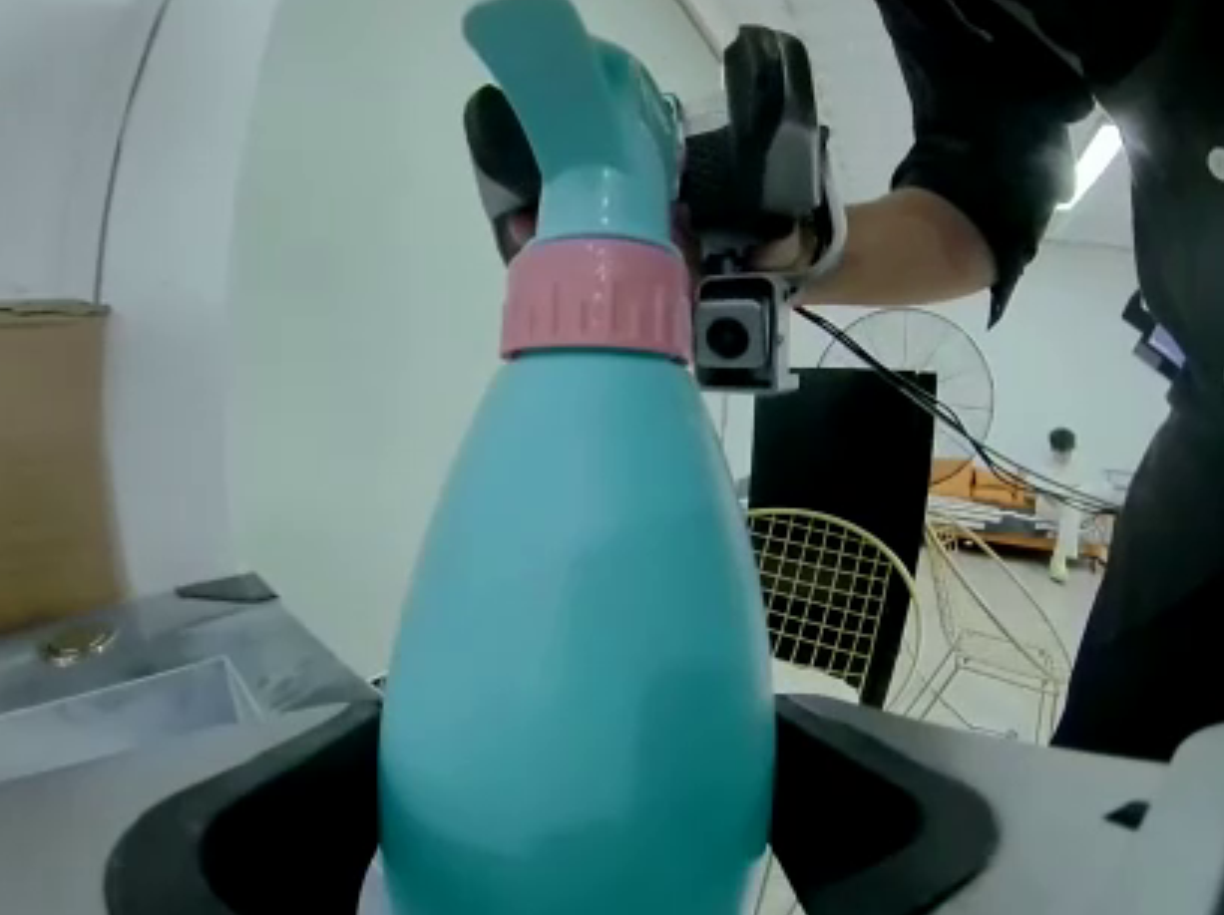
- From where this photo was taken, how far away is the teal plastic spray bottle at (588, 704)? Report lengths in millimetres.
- 62 mm.
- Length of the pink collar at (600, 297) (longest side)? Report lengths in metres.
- 0.035 m.
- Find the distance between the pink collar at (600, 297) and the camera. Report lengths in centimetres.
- 7.5 cm.
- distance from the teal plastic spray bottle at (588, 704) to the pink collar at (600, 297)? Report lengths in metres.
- 0.066 m.
